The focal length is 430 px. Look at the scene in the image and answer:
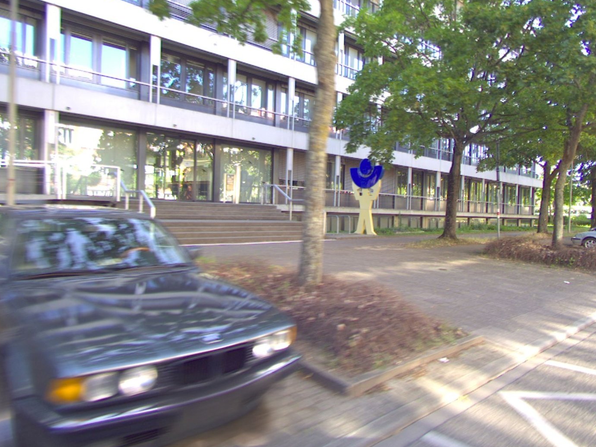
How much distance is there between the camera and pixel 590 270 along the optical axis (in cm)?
1124

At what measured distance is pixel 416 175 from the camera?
33929 millimetres

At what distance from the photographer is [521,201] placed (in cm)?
4610

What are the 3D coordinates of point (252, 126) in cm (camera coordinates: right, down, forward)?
(-219, -452, 2045)

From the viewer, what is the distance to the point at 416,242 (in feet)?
53.3

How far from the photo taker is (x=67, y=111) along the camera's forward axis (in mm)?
14971

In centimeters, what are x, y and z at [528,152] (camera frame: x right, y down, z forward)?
(1291, -385, 2434)

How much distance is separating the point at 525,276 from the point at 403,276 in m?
3.13

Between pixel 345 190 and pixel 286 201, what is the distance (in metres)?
6.21

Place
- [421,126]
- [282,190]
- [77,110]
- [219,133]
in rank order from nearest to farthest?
1. [421,126]
2. [77,110]
3. [219,133]
4. [282,190]

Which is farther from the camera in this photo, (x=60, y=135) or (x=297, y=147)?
(x=297, y=147)

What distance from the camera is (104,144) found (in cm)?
1749

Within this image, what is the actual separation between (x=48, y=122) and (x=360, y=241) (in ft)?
39.2

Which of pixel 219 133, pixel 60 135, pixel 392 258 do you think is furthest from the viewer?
pixel 219 133

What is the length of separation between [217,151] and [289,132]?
3.92m

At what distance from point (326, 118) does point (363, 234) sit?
1362 centimetres

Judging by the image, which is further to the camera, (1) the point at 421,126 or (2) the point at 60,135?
(2) the point at 60,135

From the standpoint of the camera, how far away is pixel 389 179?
30.1m

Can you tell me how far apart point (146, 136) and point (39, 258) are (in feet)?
50.0

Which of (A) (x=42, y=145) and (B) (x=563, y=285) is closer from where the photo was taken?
(B) (x=563, y=285)

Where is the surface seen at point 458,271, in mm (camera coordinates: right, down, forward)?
(3653, 1053, 9914)

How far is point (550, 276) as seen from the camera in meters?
10.1

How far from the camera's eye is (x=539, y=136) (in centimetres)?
1733
